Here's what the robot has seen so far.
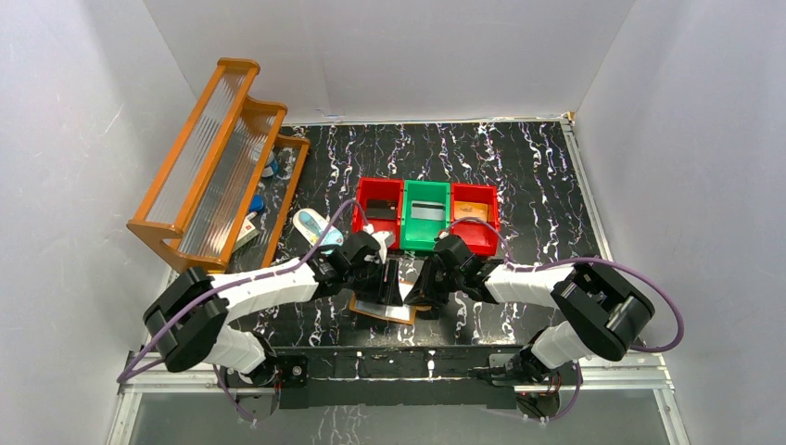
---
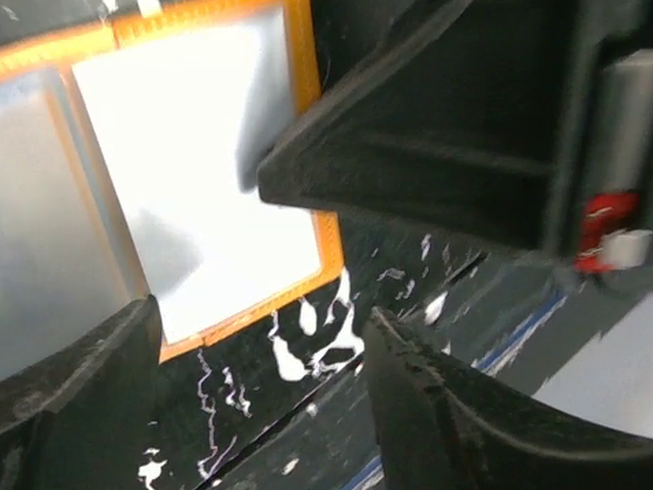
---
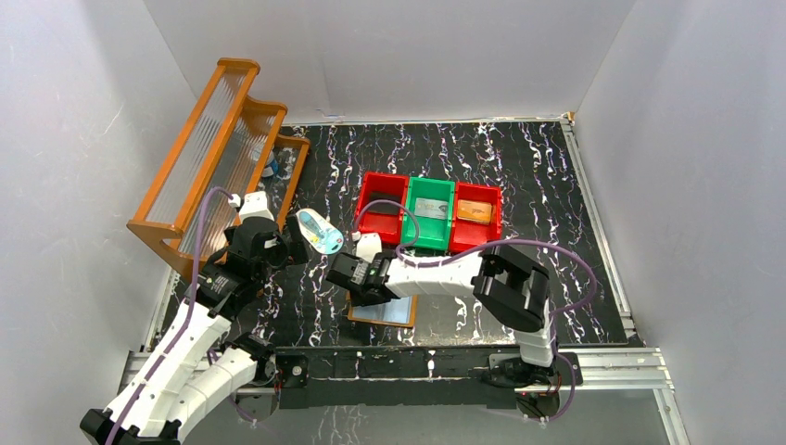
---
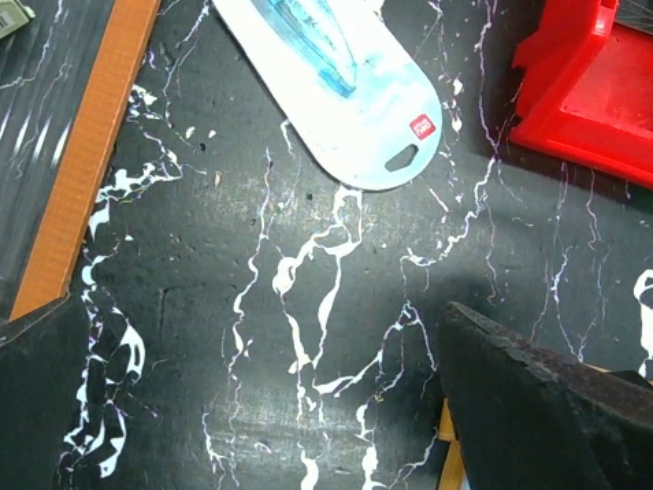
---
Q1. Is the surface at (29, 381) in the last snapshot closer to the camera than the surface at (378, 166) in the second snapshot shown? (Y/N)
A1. Y

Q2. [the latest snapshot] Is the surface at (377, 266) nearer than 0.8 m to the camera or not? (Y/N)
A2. Y

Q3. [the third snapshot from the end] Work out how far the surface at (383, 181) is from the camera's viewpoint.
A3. 0.155 m

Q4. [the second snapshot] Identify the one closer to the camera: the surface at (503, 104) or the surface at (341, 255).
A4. the surface at (503, 104)

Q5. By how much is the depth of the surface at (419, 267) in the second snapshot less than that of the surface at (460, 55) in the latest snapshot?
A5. 0.093 m

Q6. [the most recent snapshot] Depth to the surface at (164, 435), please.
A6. 0.301 m

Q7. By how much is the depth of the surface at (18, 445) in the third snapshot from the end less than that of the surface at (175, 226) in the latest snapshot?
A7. 0.245 m

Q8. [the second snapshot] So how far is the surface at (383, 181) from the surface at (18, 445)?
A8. 0.111 m

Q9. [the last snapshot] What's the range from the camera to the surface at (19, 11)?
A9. 0.266 m

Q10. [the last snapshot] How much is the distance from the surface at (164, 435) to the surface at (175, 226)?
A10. 0.110 m

